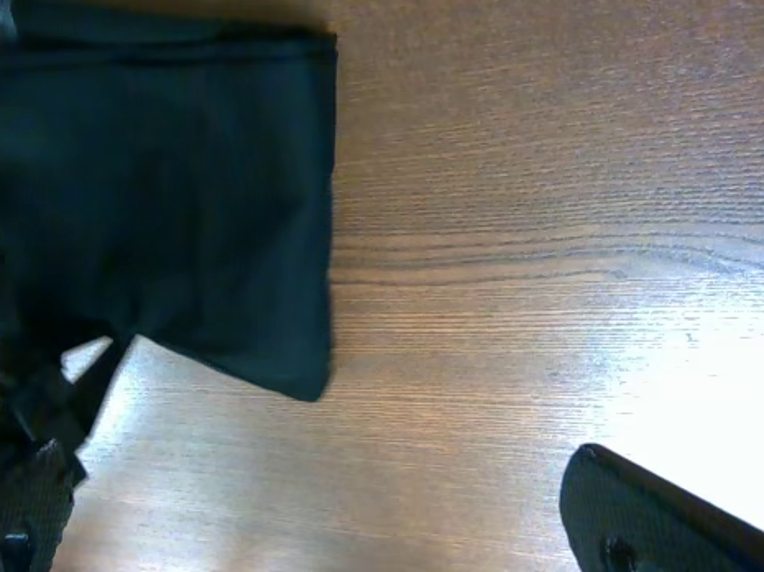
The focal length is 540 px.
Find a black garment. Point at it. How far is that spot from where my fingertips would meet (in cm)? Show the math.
Where the fingertips would meet: pixel (314, 470), depth ≈ 9.5 cm
Black garment: pixel (125, 130), depth ≈ 30.3 cm
Forward = object depth - fingertip depth = 30.3 - 9.5 = 20.8 cm
Right of the fingertips ≈ -10.8 cm
Down from the fingertips ≈ -11.6 cm
Distance = sqrt(forward^2 + right^2 + down^2) = sqrt(20.8^2 + (-10.8)^2 + (-11.6)^2) = 26.2 cm
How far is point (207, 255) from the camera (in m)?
0.31
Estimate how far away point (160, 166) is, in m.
0.30
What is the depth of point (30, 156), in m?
0.33
